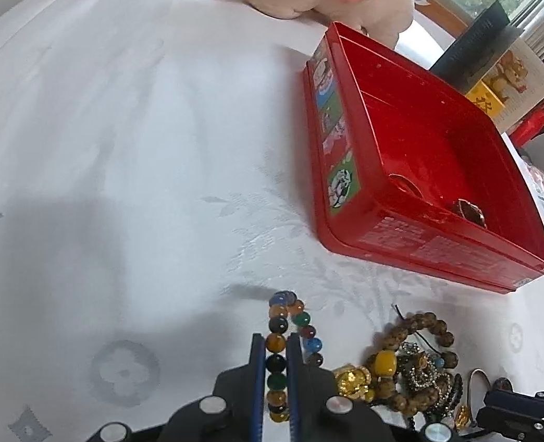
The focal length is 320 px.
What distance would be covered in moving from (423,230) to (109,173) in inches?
7.40

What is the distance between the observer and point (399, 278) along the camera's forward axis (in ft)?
0.694

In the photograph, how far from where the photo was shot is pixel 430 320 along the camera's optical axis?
193mm

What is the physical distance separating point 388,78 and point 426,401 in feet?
1.060

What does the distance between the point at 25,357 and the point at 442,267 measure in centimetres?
26.8

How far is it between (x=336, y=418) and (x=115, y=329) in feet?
0.365

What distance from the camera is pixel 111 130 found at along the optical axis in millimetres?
189

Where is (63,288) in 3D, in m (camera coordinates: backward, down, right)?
(-0.130, 0.029, -0.102)

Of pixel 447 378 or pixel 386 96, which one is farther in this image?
pixel 386 96

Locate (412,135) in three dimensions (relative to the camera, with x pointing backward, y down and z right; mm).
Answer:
(-340, -104, 162)

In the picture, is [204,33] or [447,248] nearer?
[447,248]

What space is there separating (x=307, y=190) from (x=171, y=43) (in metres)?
0.200

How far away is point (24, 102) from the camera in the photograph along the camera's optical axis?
17.6 cm

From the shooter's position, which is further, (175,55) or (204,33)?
(204,33)

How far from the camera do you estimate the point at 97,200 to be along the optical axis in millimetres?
160

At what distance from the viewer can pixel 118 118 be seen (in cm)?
19.6

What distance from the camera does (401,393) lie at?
16.3 cm

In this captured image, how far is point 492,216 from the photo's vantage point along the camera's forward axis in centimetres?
31.6

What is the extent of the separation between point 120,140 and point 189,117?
0.054 meters

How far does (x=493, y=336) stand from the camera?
22.5 cm

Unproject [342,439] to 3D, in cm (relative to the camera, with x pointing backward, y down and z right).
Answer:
(-6.0, 4.9, 1.6)

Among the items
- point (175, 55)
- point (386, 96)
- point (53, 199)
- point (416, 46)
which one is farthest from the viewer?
point (416, 46)

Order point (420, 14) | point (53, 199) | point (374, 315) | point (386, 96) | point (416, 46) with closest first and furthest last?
point (53, 199) → point (374, 315) → point (386, 96) → point (416, 46) → point (420, 14)
